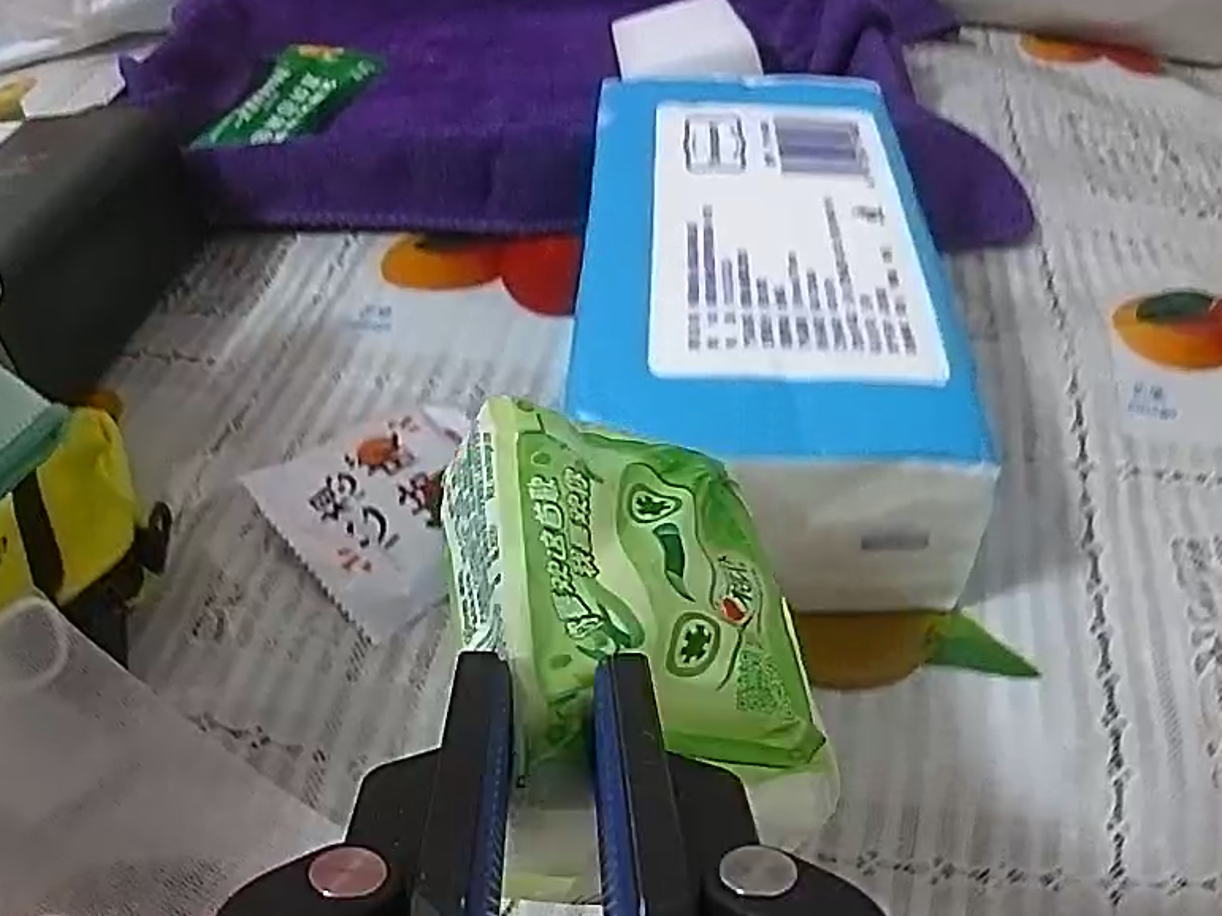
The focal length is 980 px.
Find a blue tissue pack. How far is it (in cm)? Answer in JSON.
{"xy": [764, 303], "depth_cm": 21.0}
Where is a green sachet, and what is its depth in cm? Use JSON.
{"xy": [596, 545], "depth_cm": 14.3}
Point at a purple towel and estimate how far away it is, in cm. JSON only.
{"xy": [834, 16], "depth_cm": 36.8}
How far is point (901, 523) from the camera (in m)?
0.194
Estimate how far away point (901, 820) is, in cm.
18.2
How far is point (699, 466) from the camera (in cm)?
16.0
